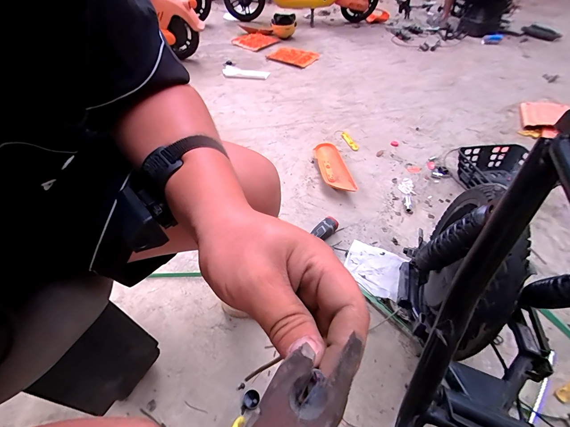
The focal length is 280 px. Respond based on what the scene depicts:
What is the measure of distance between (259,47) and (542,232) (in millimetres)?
2201

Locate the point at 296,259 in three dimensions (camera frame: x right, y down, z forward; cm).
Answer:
(0.7, 2.7, 16.1)

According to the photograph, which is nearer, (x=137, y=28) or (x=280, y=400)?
(x=280, y=400)

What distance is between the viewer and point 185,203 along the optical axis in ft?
0.717

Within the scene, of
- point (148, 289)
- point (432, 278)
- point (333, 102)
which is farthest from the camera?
point (333, 102)

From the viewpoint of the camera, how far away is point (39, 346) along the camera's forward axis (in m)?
0.351

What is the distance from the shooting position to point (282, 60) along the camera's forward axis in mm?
2124

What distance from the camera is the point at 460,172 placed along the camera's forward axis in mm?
1292

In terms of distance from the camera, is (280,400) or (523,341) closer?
(280,400)

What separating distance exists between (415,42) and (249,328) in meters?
2.669

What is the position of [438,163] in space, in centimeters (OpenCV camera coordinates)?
(74.6, -24.2, 135.4)

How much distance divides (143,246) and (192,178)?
7.5 cm

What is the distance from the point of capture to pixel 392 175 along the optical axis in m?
1.273

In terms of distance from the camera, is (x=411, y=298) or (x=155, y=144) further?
(x=411, y=298)

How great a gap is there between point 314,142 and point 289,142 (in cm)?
12.8

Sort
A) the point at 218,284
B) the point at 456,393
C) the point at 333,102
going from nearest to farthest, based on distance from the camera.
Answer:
the point at 218,284, the point at 456,393, the point at 333,102

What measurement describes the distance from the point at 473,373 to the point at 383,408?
0.303 m

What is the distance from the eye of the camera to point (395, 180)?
4.125 feet

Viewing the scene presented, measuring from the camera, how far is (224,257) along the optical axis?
0.160 m

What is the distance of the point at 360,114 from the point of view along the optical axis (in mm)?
1675

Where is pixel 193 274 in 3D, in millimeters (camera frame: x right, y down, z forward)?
(-286, 189, 866)

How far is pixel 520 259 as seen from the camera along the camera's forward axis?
0.467 m

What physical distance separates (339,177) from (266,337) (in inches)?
28.56
